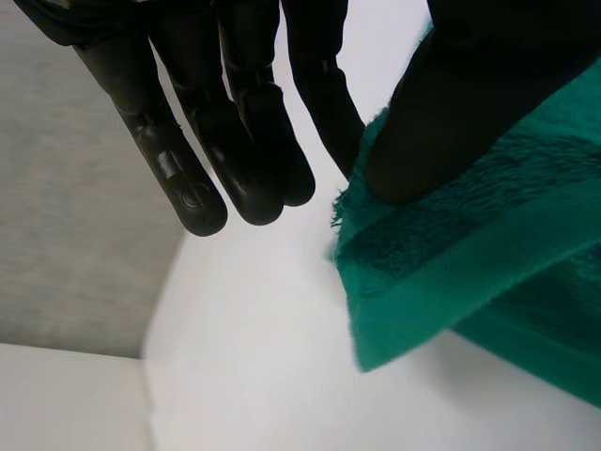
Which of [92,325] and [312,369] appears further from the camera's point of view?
[92,325]

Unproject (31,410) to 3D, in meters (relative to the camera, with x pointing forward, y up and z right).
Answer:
(0.444, -0.220, -0.328)

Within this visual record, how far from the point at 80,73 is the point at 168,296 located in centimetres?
35.1

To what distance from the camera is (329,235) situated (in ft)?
0.979

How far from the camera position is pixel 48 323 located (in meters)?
0.566

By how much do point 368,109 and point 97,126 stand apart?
1.393ft

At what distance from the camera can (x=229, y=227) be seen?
474 millimetres

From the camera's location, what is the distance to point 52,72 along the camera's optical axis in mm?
496

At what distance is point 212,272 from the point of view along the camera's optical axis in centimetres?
47.1

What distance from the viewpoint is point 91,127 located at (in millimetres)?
533

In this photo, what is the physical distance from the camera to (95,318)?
59.8cm

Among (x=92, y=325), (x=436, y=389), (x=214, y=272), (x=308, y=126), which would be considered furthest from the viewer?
(x=92, y=325)

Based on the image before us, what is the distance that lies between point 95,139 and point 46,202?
4.49 inches

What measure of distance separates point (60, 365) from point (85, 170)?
290 millimetres

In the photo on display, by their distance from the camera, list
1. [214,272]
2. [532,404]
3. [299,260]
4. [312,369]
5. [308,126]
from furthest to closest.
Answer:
1. [214,272]
2. [308,126]
3. [299,260]
4. [312,369]
5. [532,404]

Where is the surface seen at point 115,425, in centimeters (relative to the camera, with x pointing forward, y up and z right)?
(47.3, -25.5, -24.0)

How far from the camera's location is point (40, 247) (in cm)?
53.7

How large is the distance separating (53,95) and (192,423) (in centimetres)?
46.4

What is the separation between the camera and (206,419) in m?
0.366

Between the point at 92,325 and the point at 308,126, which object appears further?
the point at 92,325

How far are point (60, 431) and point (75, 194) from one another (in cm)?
31.5

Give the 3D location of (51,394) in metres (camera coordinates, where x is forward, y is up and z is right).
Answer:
(0.478, -0.217, -0.328)

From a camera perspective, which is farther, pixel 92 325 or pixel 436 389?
pixel 92 325
